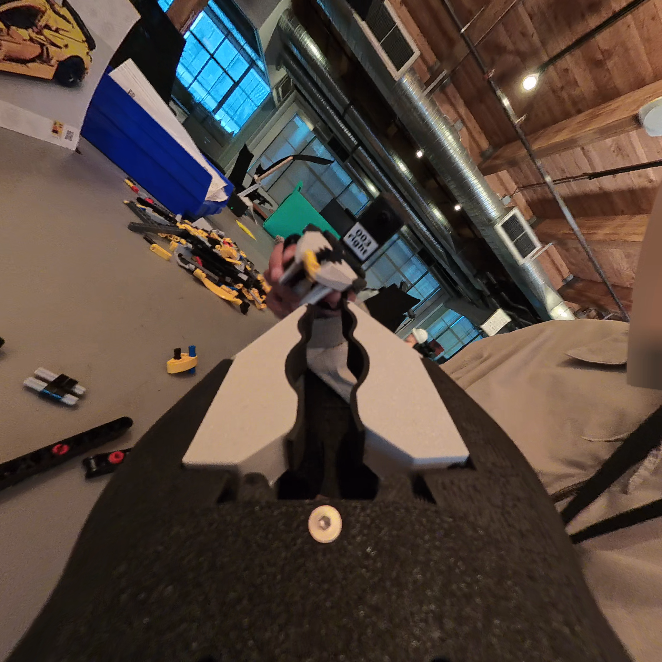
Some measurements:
In the real scene, the blue bin at pixel <143, 143> and the surface at <565, 68> are separated by 146.6 inches, point to point.
The blue bin at pixel <143, 143> sits 18.2 inches from the camera.
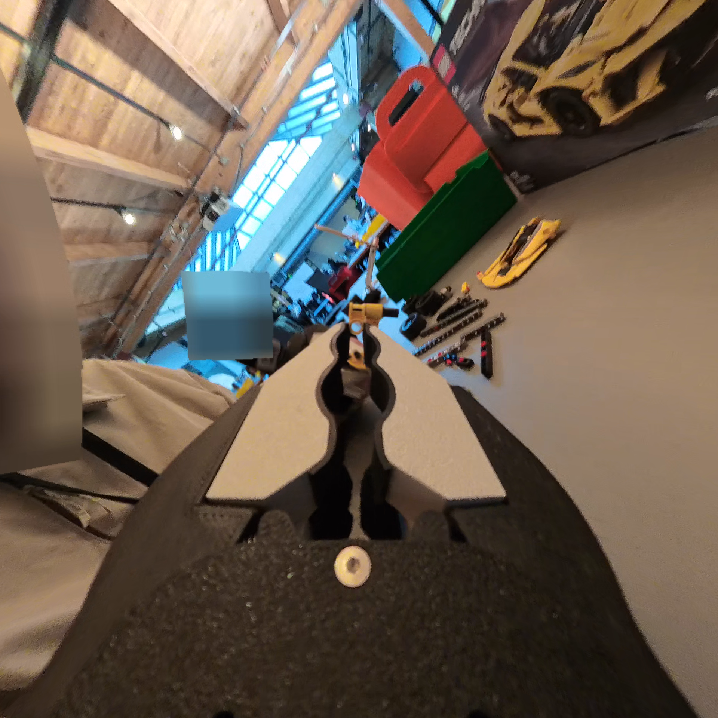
In the real scene, the green bin at pixel <447, 233> and the surface at <273, 368> are separated by 16.1 inches, point to point.
The surface at <273, 368> sits 14.3 inches from the camera.
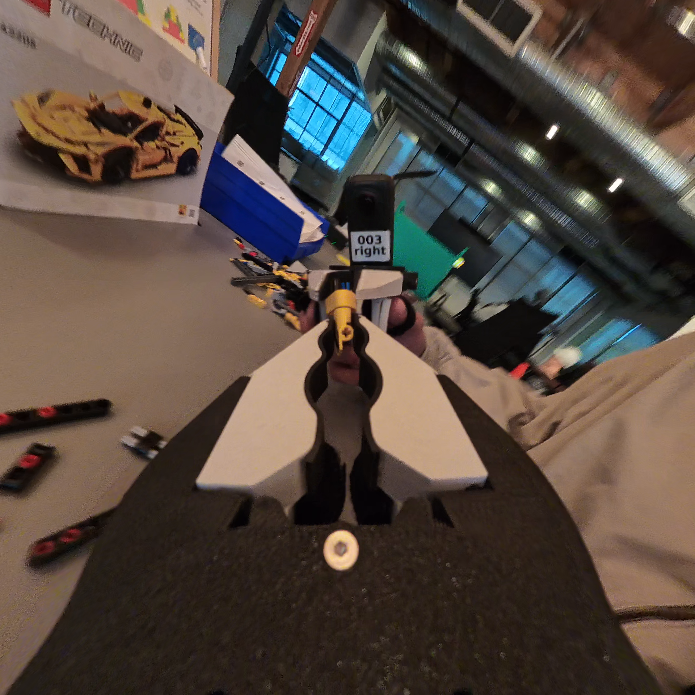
In the real scene, the yellow car at pixel <101, 139> and the surface at <433, 114> are separated by 240.3 inches, point to point.
The surface at <433, 114> sits 191.7 inches from the camera.
